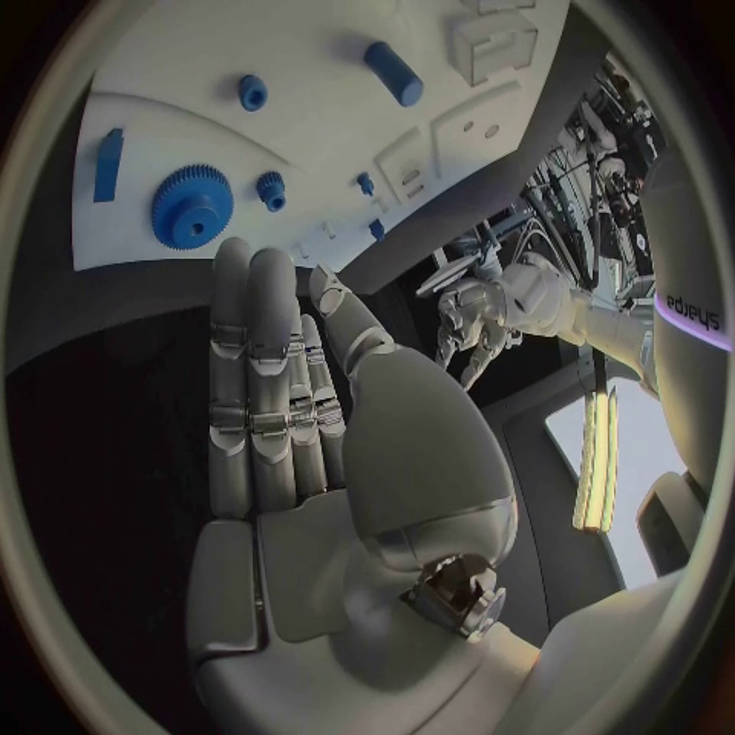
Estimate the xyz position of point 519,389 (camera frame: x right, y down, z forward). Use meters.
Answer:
(2.176, 0.245, 2.341)

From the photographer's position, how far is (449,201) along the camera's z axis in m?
0.33

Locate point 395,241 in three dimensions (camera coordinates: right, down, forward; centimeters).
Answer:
(7.4, -21.9, 41.1)

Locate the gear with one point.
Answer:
(192, 204)

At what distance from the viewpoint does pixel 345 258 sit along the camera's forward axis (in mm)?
359

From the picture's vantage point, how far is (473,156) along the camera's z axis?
20.8cm

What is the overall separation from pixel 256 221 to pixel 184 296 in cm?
12.1

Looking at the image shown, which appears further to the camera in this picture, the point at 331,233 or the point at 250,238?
the point at 331,233

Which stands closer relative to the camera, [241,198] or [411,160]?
[241,198]

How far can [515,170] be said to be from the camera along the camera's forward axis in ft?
0.94

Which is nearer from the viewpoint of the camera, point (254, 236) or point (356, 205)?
point (254, 236)

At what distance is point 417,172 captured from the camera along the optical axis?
0.20m

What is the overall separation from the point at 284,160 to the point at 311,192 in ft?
0.17

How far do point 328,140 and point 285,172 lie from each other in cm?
4.1

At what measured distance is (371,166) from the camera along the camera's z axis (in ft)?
0.58

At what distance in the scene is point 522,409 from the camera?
6.662ft

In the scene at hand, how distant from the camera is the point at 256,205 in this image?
0.483 ft
